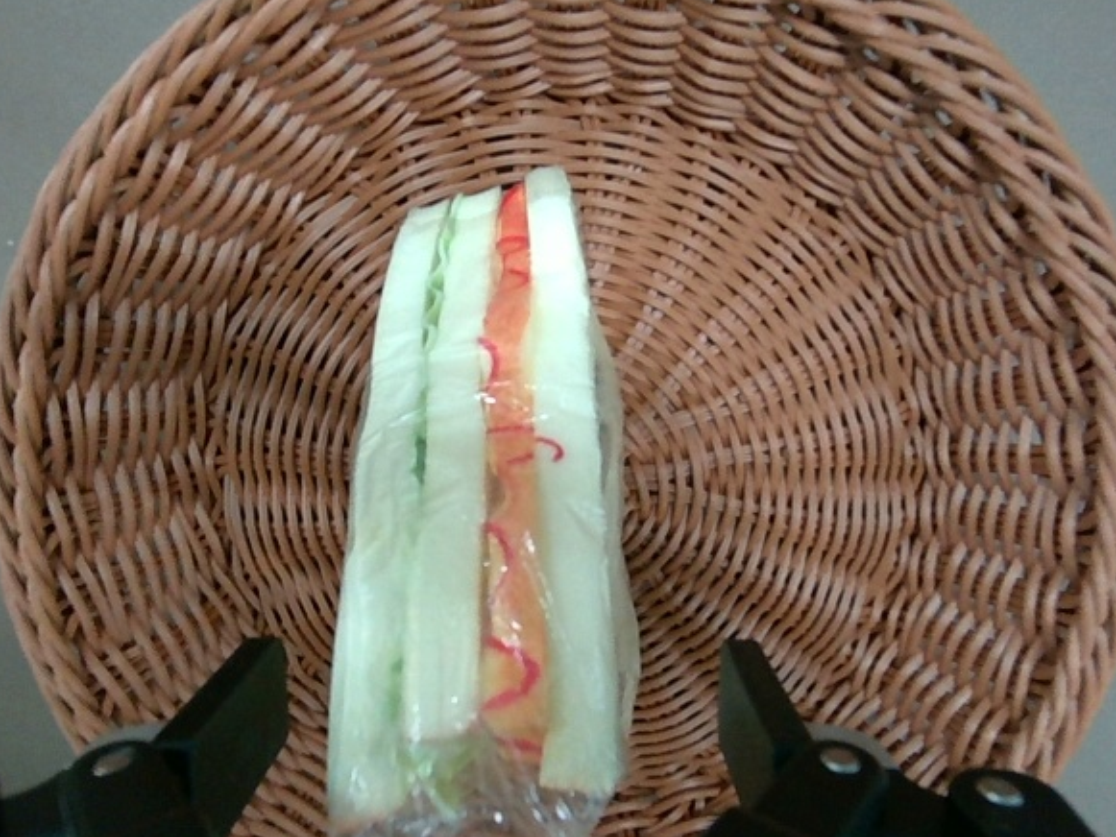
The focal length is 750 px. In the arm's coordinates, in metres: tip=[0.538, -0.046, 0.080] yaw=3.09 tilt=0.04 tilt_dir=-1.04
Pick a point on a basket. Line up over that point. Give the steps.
Basket: pixel (863, 288)
Where the gripper would land: (508, 651)
Offset right in the image ~ 0.100 m
Offset up in the image ~ 0.079 m
Image right, in the arm's axes = (cos(yaw), sin(yaw)) = (cos(3.09), sin(3.09)) = (-0.999, 0.052)
Image up, in the arm's axes = (-sin(yaw), cos(yaw)) = (-0.052, -0.999)
Move = offset right * image right + offset up * image up = 0.100 * (-0.999, 0.052) + 0.079 * (-0.052, -0.999) = (-0.104, -0.074) m
Target = tip + move = (0.538, -0.046) + (-0.104, -0.074) = (0.434, -0.120) m
Length of the move = sqrt((-0.104)**2 + (-0.074)**2) = 0.128 m
Lined up before the move (within 0.02 m)? 0.128 >= 0.02, so no
